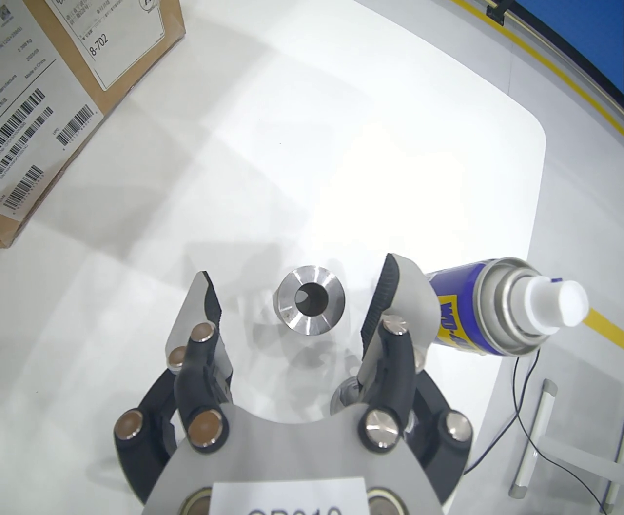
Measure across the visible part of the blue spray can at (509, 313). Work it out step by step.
Real size ≈ 4.3 cm
Opposite edges: (503, 258), (515, 356)
Apparent size = √((515 − 503)² + (356 − 258)²) = 99 px
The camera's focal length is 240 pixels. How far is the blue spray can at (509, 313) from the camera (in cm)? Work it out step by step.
Depth = focal length × real size ÷ apparent size = 240 × 4.3 ÷ 99 = 10.4 cm
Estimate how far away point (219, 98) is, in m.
0.20
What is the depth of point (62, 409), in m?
0.14
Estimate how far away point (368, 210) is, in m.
0.20
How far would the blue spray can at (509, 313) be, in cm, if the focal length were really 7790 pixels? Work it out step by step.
Depth = focal length × real size ÷ apparent size = 7790 × 4.3 ÷ 99 = 338.4 cm
